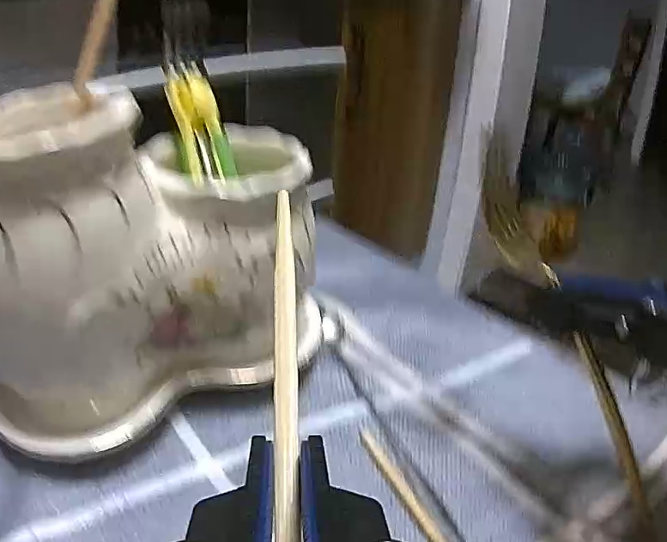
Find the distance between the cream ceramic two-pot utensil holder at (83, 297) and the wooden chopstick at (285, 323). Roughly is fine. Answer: About 77 mm.
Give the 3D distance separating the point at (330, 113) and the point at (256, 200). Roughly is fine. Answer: My estimate is 654 mm.
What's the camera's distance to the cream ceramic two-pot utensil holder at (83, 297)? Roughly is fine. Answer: 172 mm, roughly.
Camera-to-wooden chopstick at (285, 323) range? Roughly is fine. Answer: I'd estimate 150 mm.
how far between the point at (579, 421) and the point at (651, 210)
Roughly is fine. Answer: Best guess: 2506 mm.
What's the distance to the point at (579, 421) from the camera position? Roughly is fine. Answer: The camera is 274 mm from the point at (579, 421).
